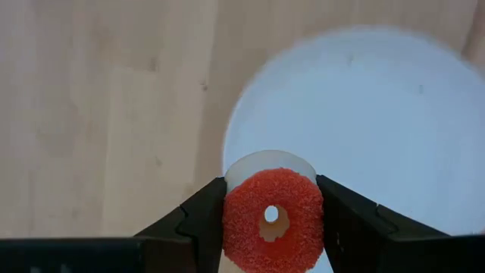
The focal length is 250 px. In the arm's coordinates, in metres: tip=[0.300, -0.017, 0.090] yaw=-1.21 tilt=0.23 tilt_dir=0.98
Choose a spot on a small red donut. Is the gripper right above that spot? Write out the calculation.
Small red donut: pixel (273, 220)
Going straight down, the gripper lands at: (267, 181)
Offset right in the image ≈ 0.003 m
Offset up in the image ≈ -0.008 m
Image right, in the arm's axes = (cos(yaw), sin(yaw)) = (cos(-1.21), sin(-1.21)) = (0.353, -0.936)
Image up, in the arm's axes = (-sin(yaw), cos(yaw)) = (0.936, 0.353)
Move = offset right × image right + offset up × image up = 0.003 × (0.353, -0.936) + (-0.008) × (0.936, 0.353) = (-0.006, -0.006) m
Target = tip + move = (0.300, -0.017) + (-0.006, -0.006) = (0.294, -0.023) m
Length of the move = √((-0.006)² + (-0.006)²) = 0.008 m
Lined up (within 0.02 m)? 0.008 < 0.02, so yes
